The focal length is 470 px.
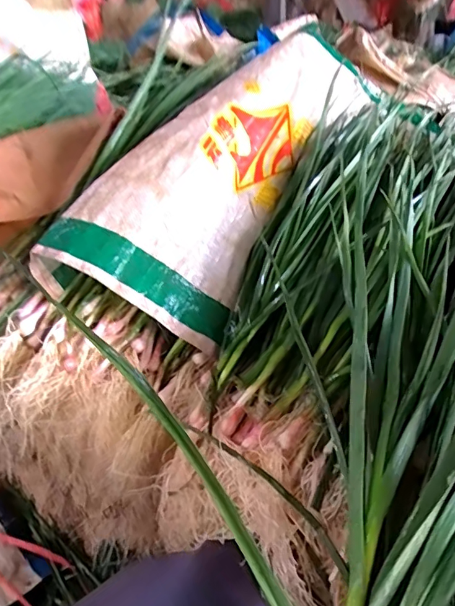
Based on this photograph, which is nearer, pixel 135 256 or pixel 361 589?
pixel 361 589

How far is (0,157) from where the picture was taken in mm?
577

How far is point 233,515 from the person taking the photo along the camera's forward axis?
0.271m

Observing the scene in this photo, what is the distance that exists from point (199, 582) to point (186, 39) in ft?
4.312

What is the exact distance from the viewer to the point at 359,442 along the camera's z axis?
0.956 feet

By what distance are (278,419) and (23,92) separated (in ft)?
2.394

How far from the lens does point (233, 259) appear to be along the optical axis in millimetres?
496

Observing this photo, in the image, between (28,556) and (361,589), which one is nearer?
(361,589)

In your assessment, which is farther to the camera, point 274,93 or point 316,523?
point 274,93

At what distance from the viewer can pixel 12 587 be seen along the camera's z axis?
2.295 ft

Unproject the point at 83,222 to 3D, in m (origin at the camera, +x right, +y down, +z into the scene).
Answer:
(-0.139, -0.078, 0.459)

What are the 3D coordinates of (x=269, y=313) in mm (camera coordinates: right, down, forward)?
(38, 9, 429)

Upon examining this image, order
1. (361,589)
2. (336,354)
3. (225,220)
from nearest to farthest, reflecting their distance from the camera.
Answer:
(361,589)
(336,354)
(225,220)

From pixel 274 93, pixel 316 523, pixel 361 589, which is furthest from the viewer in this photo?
pixel 274 93

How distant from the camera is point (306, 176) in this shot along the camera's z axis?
508 millimetres

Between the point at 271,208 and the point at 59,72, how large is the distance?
620 millimetres

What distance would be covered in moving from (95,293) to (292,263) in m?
0.209

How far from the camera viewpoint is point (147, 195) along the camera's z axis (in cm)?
47.3

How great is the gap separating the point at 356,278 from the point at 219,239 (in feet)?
0.586

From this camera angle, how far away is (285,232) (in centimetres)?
47.2

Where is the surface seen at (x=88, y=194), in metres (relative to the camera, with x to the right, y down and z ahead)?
(-0.141, -0.111, 0.484)

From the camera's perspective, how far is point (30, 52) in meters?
0.995

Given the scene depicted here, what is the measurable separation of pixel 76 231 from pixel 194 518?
27.7 cm
